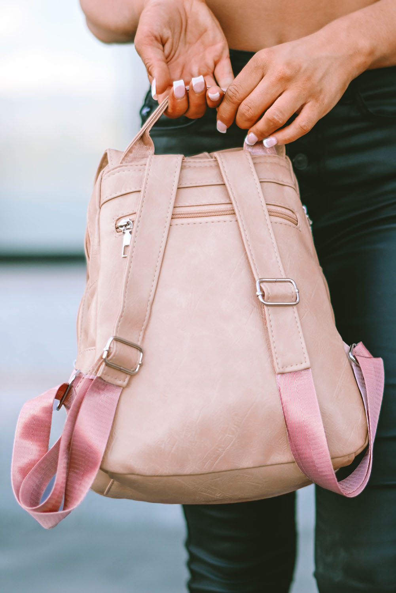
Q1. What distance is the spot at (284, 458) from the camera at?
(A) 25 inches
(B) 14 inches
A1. A

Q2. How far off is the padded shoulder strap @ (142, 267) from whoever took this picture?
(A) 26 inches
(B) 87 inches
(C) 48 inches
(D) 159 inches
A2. A

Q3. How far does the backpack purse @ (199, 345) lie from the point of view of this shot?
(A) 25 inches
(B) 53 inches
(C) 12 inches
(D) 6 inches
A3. A

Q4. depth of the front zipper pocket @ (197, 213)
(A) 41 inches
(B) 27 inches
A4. B

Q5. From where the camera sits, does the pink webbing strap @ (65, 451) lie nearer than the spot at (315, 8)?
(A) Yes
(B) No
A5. A

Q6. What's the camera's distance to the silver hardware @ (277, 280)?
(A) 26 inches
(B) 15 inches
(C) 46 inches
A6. A

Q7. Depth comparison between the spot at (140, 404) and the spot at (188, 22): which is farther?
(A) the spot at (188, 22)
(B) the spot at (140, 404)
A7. A

